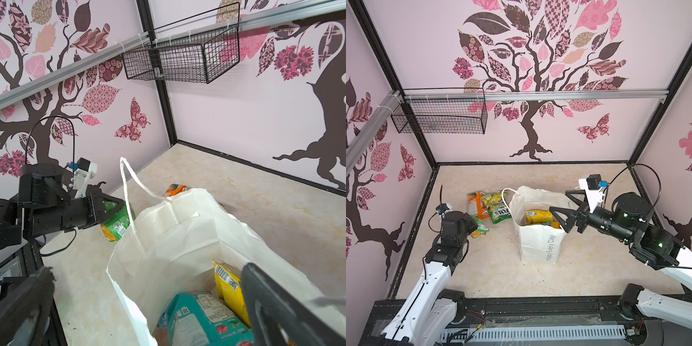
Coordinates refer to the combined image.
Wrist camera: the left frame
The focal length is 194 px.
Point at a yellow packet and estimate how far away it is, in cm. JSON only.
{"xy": [227, 288], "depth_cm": 34.8}
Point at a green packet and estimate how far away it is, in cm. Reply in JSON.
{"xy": [117, 220], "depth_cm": 46.5}
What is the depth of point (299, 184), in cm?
57.0
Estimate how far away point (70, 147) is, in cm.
72.0
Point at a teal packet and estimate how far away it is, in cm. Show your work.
Pixel: (201, 320)
Edge pixels: (160, 319), (239, 319)
Span in the image = 239 − 160 = 79 px
Real span ≈ 13.8 cm
Depth = focal length × real span / span in the image = 194 × 13.8 / 79 = 33.9 cm
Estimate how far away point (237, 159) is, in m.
0.75
